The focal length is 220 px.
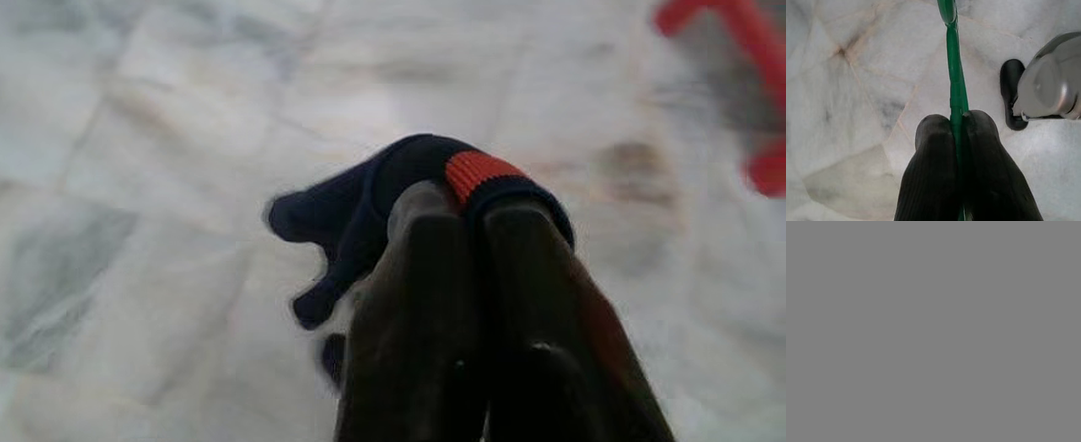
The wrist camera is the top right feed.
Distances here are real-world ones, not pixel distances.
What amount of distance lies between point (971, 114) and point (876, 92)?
2.039ft

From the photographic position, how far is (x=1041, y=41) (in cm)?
57.3

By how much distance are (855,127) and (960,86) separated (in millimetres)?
655

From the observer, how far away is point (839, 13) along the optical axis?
2.234ft

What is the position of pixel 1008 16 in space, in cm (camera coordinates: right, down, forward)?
(20.5, -25.5, 57.8)

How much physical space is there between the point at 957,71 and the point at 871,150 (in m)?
0.645

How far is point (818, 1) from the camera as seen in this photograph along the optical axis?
691 mm

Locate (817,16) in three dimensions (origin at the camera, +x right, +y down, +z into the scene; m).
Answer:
(-0.370, -0.302, 0.701)

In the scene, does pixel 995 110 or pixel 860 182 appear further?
pixel 860 182

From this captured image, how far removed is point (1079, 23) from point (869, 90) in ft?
2.015

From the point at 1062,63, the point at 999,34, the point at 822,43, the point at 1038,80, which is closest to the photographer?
the point at 1062,63

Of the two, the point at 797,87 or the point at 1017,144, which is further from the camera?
the point at 797,87

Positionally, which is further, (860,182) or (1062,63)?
(860,182)

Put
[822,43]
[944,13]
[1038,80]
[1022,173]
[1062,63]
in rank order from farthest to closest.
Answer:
[822,43]
[1038,80]
[1062,63]
[944,13]
[1022,173]

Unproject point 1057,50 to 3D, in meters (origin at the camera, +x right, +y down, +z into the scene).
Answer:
(0.143, -0.069, 0.243)

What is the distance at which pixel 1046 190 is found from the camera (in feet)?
1.960

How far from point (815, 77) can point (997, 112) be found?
0.591 meters

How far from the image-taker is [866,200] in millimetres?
718

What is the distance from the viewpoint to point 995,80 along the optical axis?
61.1cm

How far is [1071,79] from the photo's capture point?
0.217 m

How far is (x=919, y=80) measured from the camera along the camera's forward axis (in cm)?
64.7

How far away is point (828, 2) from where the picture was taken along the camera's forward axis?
0.683m

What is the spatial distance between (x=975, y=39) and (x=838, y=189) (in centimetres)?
65.0
